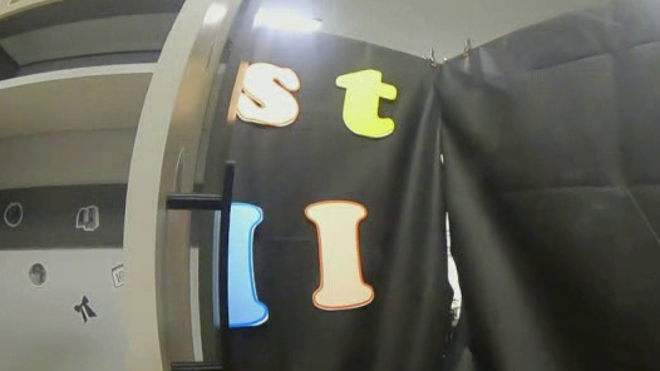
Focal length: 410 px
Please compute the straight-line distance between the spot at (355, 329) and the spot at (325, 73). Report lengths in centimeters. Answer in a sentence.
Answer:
The distance of the spot at (355, 329) from the spot at (325, 73) is about 82.5 centimeters.
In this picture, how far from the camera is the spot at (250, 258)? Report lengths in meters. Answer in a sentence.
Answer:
The spot at (250, 258) has a depth from the camera of 0.854 meters.
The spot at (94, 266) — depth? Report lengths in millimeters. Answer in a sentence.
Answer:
The z-distance from the camera to the spot at (94, 266) is 603 millimeters.
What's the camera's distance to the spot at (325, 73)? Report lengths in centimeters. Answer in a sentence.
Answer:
From the viewpoint of this photo, the spot at (325, 73) is 116.2 centimeters away.
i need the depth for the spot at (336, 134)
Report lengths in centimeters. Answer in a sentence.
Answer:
The spot at (336, 134) is at a depth of 111.6 centimeters.
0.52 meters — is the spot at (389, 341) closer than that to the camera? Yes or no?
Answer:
No
